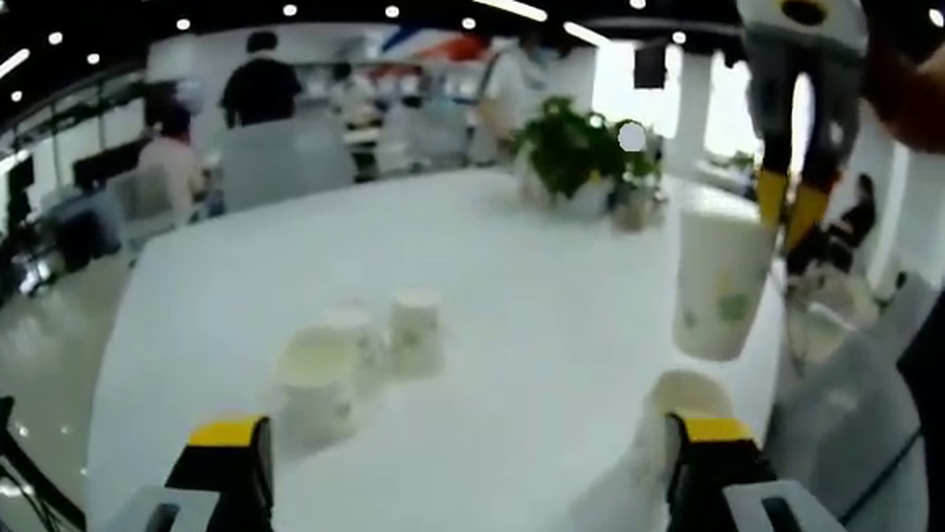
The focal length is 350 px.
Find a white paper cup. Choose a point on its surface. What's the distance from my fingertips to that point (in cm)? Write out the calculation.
Where the fingertips would meet: pixel (452, 405), depth ≈ 12.4 cm
White paper cup: pixel (415, 355), depth ≈ 33.9 cm
Forward = object depth − fingertip depth = 33.9 − 12.4 = 21.5 cm
Right of the fingertips ≈ -4.1 cm
Down from the fingertips ≈ 3.4 cm
Distance = √(forward² + right² + down²) = √(21.5² + (-4.1)² + 3.4²) = 22.1 cm
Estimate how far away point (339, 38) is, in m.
3.91
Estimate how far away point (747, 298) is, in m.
0.14
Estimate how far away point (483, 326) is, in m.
0.43
